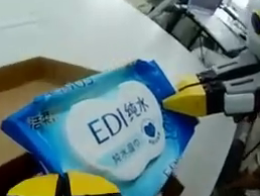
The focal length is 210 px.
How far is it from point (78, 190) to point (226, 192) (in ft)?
2.979

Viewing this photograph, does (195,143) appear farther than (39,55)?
Yes

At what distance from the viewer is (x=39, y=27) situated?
1.520 ft

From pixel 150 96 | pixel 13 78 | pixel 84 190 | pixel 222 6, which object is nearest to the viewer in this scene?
pixel 84 190

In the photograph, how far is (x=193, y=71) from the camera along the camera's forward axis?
2.287 feet

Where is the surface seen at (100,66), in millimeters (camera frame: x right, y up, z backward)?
(-66, 72, -474)

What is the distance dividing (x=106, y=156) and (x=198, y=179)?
33.2cm

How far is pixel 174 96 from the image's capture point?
0.722 feet

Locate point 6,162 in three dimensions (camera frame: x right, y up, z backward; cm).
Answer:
(-11.0, -6.3, -16.8)

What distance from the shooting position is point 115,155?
0.148 metres

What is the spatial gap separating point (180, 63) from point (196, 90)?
499mm

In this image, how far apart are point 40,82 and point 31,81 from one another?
0.053ft

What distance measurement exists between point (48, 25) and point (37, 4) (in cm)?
11.7

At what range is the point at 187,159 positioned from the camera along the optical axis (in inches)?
16.58

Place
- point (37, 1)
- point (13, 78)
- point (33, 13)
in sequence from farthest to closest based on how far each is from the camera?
point (37, 1) > point (33, 13) > point (13, 78)

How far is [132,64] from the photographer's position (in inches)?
8.61

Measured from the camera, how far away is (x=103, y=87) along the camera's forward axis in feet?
0.570

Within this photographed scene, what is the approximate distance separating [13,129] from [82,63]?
356 millimetres

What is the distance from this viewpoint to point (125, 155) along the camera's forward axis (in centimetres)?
15.6

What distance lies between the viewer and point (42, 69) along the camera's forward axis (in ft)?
1.113

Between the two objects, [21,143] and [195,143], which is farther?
[195,143]

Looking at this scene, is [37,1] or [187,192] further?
[37,1]

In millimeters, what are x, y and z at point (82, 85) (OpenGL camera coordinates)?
(-36, 9, -155)
